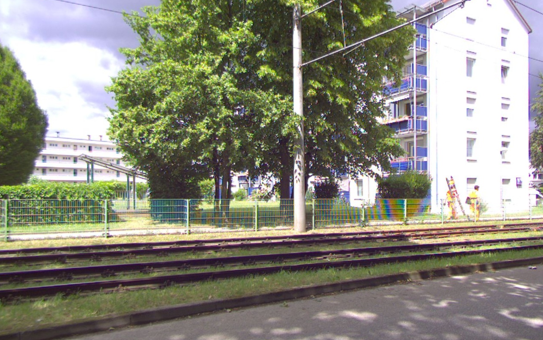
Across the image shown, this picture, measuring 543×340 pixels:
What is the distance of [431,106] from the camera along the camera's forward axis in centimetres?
2975

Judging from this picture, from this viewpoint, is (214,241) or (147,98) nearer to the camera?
(214,241)

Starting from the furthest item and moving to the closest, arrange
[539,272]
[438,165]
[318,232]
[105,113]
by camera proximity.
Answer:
[438,165], [105,113], [318,232], [539,272]

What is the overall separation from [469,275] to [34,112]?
36.6 m

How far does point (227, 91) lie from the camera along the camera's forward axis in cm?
1479

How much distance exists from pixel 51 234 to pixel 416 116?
2468 cm

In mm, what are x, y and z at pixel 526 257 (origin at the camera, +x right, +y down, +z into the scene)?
(5304, 1734, 8640)

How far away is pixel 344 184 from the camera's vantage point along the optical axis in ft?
122

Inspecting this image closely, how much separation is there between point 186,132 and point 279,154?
5.04 metres

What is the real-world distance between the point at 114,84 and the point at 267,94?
5.75m

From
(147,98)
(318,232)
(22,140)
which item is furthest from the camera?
(22,140)

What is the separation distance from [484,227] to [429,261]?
10.1m

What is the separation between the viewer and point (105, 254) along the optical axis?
376 inches

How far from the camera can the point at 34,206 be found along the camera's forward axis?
1621 cm

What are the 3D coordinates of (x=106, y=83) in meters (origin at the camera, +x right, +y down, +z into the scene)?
(-7.30, -3.65, 18.89)

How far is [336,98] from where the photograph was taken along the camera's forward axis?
670 inches

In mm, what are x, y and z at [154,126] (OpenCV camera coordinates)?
(-4148, -1480, 15040)

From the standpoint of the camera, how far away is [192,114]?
693 inches

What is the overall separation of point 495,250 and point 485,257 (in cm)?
237

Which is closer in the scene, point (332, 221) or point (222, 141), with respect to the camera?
point (222, 141)

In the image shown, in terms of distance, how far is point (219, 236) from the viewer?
12.6 metres

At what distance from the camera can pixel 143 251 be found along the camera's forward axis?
1024cm

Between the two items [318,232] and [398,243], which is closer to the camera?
[398,243]
